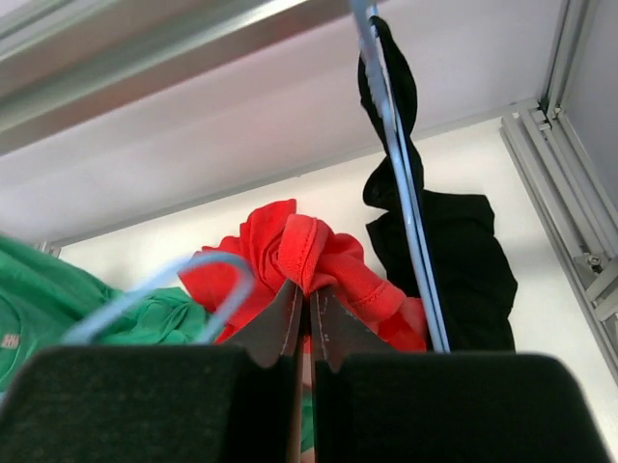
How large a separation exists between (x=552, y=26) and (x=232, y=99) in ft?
1.568

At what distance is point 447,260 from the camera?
0.511 meters

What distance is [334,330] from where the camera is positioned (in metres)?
0.087

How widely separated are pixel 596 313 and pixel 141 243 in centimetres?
78.9

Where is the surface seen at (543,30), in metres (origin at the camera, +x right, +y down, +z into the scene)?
(0.333, -0.295, 0.533)

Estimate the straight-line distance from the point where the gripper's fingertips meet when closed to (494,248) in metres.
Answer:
0.441

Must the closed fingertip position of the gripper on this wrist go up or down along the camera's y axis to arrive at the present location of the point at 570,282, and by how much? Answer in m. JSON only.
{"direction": "down", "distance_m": 0.041}

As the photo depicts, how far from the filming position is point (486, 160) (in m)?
0.605

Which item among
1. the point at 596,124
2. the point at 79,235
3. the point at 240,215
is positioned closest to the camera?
the point at 596,124

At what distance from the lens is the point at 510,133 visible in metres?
0.583

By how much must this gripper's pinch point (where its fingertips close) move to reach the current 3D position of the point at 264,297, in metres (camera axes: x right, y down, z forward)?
(-0.075, 0.083, 0.474)

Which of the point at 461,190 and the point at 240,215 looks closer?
the point at 461,190

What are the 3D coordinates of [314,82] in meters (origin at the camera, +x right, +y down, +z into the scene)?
(0.006, -0.235, 0.572)

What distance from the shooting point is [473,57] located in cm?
56.0

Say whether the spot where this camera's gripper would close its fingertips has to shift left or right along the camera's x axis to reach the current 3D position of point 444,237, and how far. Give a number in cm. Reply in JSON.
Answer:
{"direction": "right", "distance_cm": 18.8}

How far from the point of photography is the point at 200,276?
0.672m

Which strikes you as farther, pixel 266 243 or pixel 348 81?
pixel 266 243

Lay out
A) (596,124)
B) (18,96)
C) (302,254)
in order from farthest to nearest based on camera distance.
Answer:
(596,124)
(18,96)
(302,254)

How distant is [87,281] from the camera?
0.645 m

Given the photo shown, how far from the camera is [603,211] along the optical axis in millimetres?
504

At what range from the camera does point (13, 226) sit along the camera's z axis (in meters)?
0.837

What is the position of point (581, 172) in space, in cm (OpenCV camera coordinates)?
(40.5, -9.6, 55.6)

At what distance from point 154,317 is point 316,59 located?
488 mm

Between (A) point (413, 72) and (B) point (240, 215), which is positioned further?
(B) point (240, 215)

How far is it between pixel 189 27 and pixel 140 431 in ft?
0.431

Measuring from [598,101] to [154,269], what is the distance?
79.3cm

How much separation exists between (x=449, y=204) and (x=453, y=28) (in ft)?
0.800
